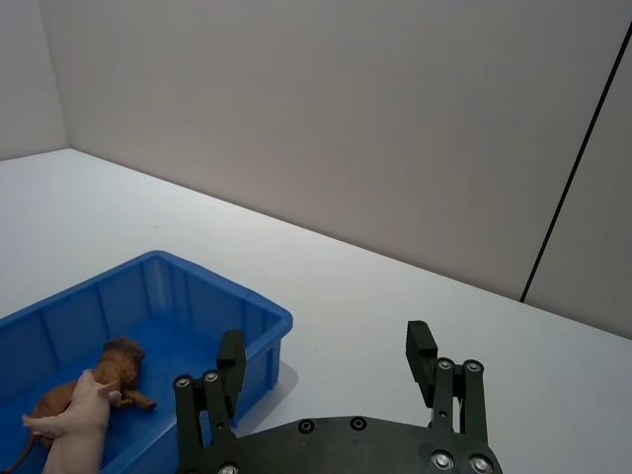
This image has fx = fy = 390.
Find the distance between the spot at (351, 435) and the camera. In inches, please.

The spot at (351, 435) sits about 4.0 inches away.

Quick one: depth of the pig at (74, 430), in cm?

Its depth is about 24.5 centimeters.

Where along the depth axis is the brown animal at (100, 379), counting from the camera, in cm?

I'd estimate 30.0 centimeters.

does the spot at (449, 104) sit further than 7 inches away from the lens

Yes.

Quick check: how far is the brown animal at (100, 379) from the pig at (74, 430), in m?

~0.058 meters

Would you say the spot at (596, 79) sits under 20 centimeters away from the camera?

No.

